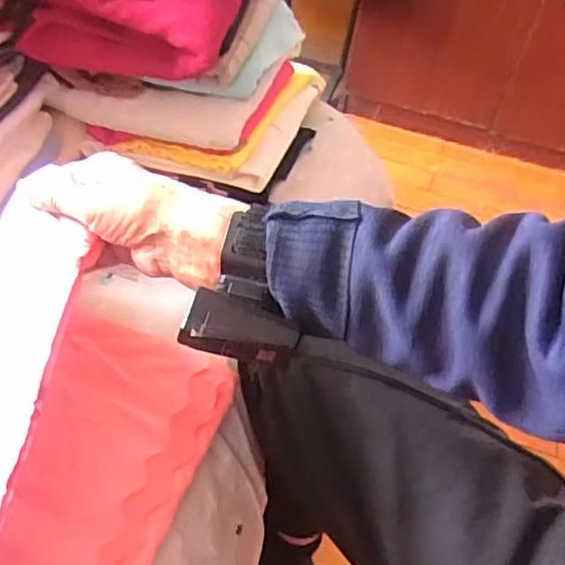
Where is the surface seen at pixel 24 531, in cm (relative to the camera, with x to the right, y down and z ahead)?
(-18.4, 17.8, 44.1)

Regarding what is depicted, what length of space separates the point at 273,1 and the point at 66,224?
0.443 m

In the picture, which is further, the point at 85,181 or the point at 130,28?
the point at 130,28

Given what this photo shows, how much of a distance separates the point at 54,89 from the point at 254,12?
24.1cm

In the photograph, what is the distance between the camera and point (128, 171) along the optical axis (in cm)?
43.0

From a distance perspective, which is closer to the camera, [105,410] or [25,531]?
[25,531]

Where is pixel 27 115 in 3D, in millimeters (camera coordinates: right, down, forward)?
(-282, -185, 694)

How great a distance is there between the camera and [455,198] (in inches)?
63.08

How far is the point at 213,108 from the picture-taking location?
2.316 feet

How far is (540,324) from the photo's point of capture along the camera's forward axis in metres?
0.333

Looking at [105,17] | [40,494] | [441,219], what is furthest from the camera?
[105,17]

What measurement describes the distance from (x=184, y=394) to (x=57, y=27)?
15.33 inches

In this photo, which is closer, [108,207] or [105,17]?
[108,207]

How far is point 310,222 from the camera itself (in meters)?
0.375

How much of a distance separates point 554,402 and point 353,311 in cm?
11.4

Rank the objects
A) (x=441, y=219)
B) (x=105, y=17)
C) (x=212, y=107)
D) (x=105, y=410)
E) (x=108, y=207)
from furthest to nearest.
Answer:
(x=212, y=107) > (x=105, y=17) > (x=105, y=410) > (x=108, y=207) > (x=441, y=219)

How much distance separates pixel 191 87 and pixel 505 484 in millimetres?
493

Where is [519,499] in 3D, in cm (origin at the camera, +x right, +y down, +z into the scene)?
(16.3, 15.1, 45.9)

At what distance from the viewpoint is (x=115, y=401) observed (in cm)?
53.3

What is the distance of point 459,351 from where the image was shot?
0.359 meters

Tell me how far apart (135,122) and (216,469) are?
16.19 inches

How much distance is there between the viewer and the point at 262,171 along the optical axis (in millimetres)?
762

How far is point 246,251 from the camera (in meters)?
0.383
